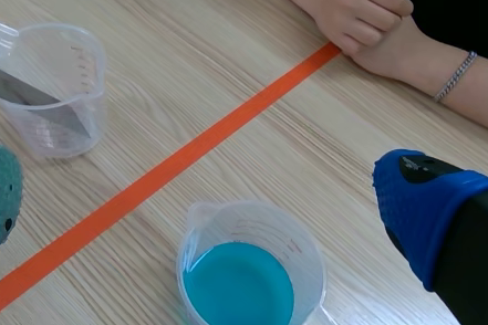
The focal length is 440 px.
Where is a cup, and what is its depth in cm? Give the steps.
Location: (58, 56)
Edges: (21, 28), (93, 145)
Apparent size = √((93 - 21)² + (145 - 28)²) = 137 px
Real size ≈ 11.1 cm
Depth = focal length · real size / apparent size = 440 · 11.1 / 137 = 35.6 cm
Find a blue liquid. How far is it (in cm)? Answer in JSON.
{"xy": [239, 287], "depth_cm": 32.6}
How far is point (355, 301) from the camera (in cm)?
35.1
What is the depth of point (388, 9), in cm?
44.7
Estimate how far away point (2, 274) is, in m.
0.323
